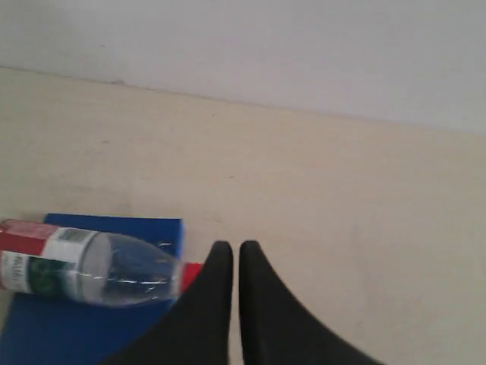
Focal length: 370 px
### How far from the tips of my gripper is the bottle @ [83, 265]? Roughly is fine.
24cm

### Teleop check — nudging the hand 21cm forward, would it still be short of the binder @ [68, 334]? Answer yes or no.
no

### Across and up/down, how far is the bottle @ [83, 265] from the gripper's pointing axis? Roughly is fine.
13cm to the left, 11cm down

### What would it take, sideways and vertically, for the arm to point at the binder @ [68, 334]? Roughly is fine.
15cm to the left, 18cm down

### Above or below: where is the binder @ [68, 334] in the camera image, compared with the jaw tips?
below

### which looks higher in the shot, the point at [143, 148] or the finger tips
the point at [143, 148]

